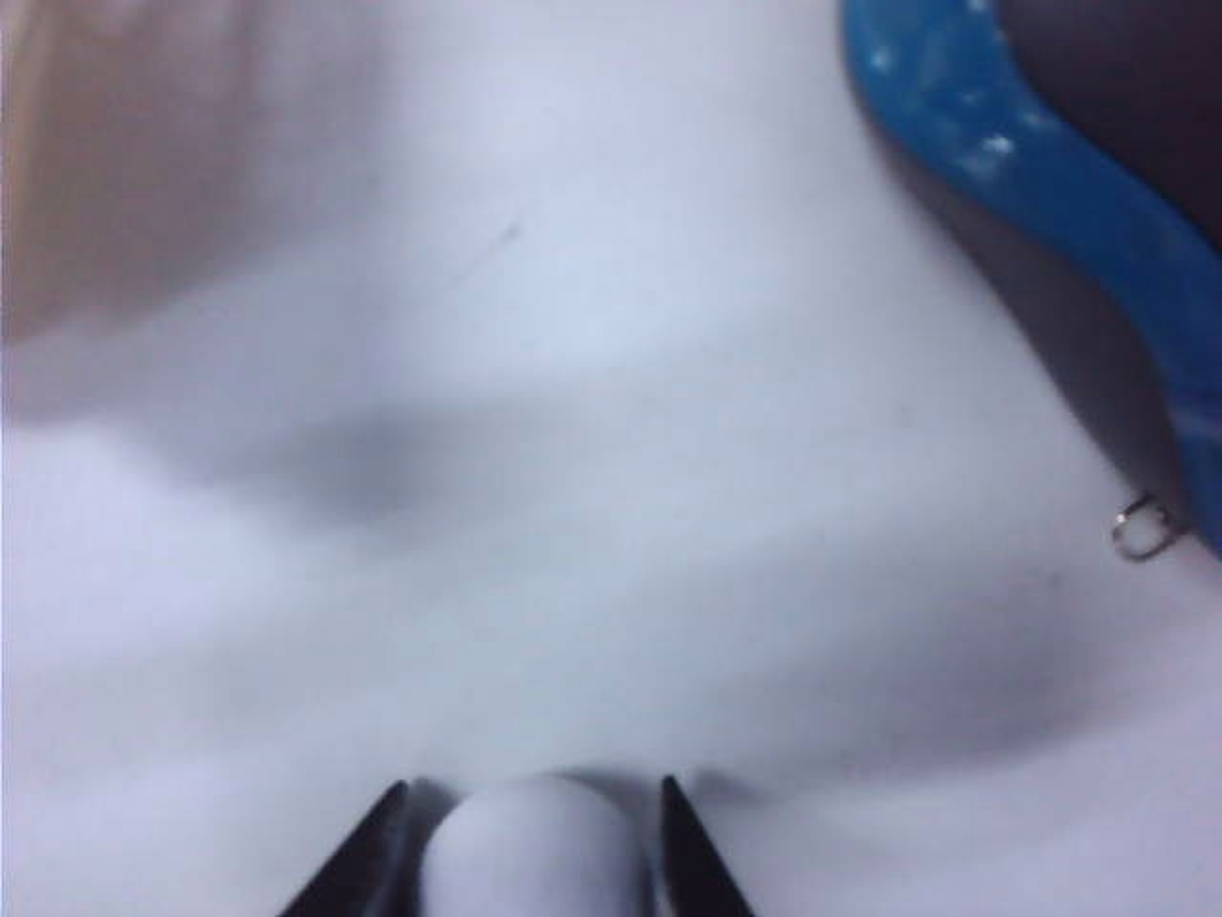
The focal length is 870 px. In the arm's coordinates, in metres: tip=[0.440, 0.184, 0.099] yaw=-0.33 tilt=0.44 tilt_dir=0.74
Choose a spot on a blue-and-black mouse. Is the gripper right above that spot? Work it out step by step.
Blue-and-black mouse: pixel (1054, 125)
Spot straight below the gripper: (540, 793)
Gap right in the image ≈ 0.039 m
Gap up in the image ≈ 0.067 m
Image right, in the arm's axes = (cos(yaw), sin(yaw)) = (cos(-0.33), sin(-0.33)) = (0.946, -0.324)
Image up, in the arm's axes = (-sin(yaw), cos(yaw)) = (0.324, 0.946)
Move = gap right × image right + gap up × image up = 0.039 × (0.946, -0.324) + 0.067 × (0.324, 0.946) = (0.059, 0.051) m
Target = tip + move = (0.440, 0.184) + (0.059, 0.051) = (0.499, 0.235) m
Length of the move = √(0.059² + 0.051²) = 0.078 m
Lined up (within 0.02 m)? 0.078 ≥ 0.02, so no
